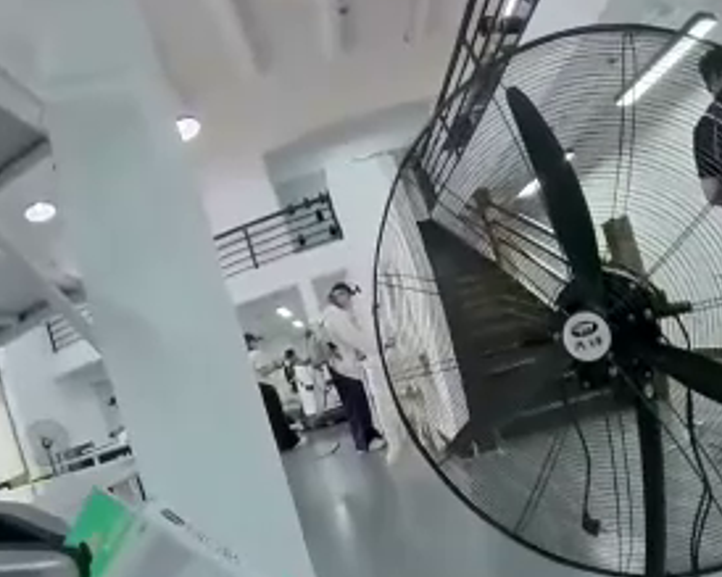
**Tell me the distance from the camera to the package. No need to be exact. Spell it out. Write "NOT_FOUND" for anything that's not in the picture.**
Thirteen centimetres.

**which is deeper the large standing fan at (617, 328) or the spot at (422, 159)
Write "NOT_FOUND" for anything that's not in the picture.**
The spot at (422, 159).

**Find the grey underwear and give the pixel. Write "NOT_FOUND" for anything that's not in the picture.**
NOT_FOUND

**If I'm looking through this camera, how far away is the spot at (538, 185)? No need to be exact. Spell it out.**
Fifty-seven centimetres.

